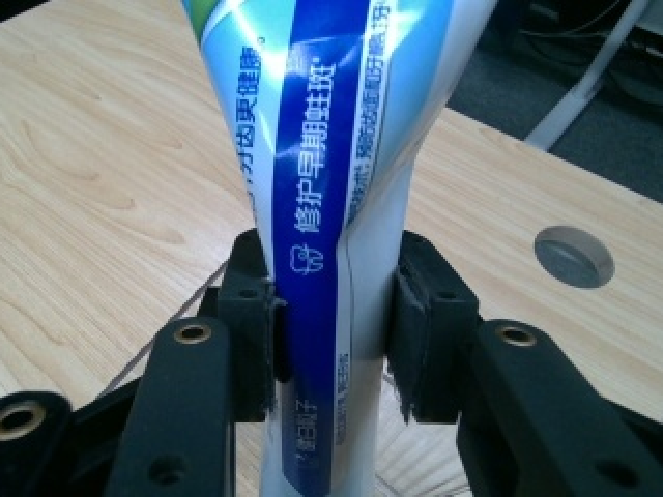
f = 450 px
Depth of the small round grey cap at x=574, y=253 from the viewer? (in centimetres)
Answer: roughly 31.3 cm
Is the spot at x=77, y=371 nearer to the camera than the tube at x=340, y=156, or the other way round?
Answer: the tube at x=340, y=156
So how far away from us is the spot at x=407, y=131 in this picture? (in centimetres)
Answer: roughly 7.2 cm
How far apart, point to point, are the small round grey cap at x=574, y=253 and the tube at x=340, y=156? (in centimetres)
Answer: roughly 29.1 cm
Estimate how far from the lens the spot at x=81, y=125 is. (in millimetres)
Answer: roughly 344 mm
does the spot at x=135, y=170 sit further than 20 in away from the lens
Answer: nope
